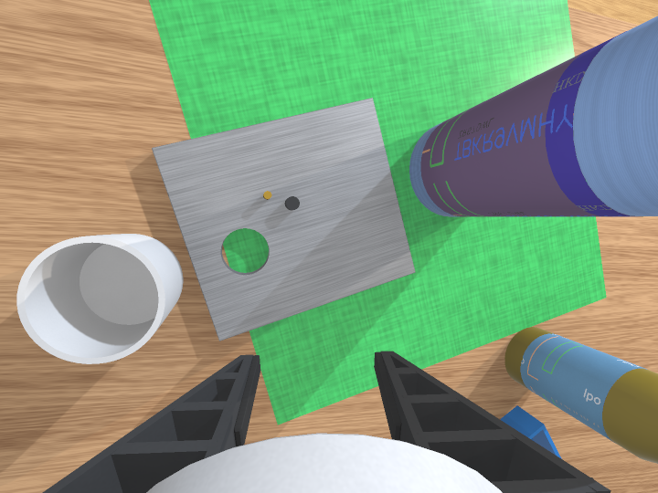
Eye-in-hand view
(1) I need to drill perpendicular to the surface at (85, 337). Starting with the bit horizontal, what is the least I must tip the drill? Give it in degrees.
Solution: ~1°.
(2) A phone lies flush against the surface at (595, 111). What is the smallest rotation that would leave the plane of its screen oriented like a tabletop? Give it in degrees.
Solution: ~90°.
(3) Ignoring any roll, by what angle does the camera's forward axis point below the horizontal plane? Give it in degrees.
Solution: ~76°.
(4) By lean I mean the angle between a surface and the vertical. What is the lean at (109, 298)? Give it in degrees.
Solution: ~90°.
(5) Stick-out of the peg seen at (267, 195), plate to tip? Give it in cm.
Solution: ~0.8 centimetres.
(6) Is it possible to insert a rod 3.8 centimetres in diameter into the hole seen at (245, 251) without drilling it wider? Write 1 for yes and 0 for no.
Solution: 0
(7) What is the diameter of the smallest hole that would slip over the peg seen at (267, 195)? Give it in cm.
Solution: ~0.4 centimetres.
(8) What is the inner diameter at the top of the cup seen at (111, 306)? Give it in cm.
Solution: ~4.9 centimetres.
